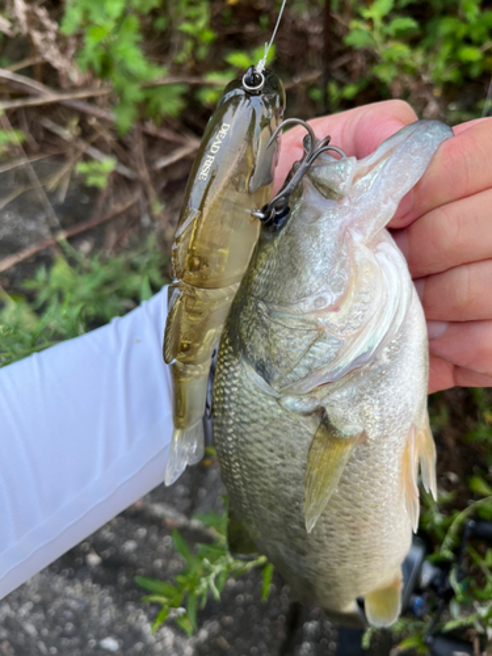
Measured end to end, the swimbait lure is approximately 13 cm.
